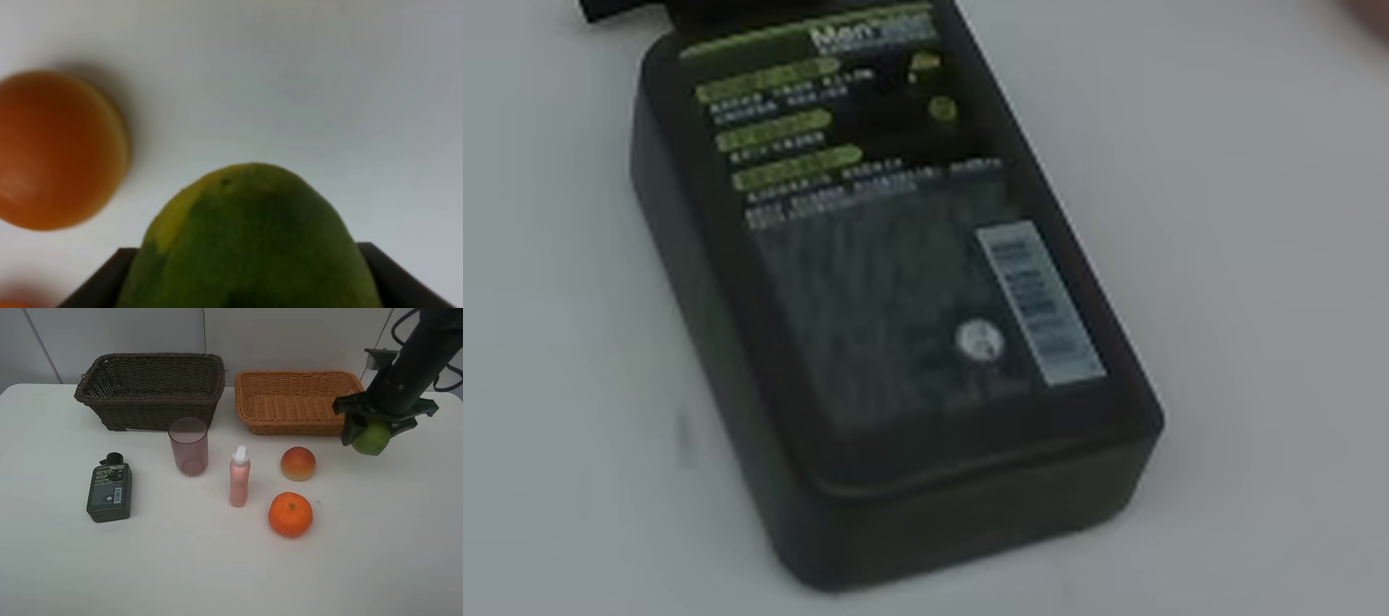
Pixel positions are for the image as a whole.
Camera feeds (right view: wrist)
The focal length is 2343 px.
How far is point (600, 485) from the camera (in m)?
0.41
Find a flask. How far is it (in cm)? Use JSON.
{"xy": [883, 273], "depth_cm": 39.6}
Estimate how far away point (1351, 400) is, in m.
0.43
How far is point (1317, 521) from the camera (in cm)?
41.5
